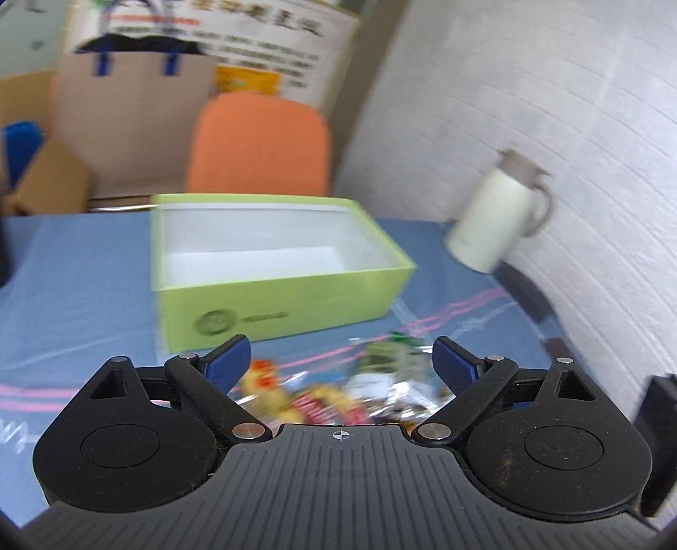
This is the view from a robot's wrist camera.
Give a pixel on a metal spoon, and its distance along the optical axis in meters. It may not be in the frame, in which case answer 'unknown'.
unknown

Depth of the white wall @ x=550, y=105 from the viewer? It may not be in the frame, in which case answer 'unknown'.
About 0.540 meters.

